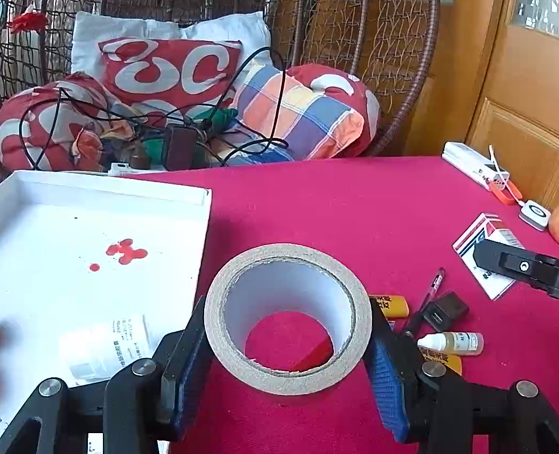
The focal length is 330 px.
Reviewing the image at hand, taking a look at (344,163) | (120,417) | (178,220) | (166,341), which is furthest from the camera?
(344,163)

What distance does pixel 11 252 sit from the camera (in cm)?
25.0

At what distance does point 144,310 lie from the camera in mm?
241

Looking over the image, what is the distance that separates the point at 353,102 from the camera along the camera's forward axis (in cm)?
53.2

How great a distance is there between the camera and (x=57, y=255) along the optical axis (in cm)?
26.4

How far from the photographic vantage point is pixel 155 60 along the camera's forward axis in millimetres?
706

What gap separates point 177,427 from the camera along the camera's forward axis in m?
0.064

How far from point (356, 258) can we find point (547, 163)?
1.701ft

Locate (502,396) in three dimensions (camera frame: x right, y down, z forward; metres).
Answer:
(0.059, 0.045, 0.064)

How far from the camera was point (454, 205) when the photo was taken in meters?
0.481

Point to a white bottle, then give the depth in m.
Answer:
[106,345], 0.171 m

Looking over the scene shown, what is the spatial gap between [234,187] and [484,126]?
59.7 cm

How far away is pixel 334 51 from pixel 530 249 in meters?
0.681

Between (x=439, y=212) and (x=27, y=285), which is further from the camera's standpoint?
(x=439, y=212)

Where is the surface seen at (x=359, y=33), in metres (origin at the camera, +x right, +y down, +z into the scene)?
(0.202, -0.491, 0.718)

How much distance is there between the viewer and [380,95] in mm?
668

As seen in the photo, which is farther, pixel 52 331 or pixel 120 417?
pixel 52 331

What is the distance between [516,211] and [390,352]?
0.595 meters

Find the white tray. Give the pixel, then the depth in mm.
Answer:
(39, 220), 297 mm

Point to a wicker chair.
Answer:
(167, 1)
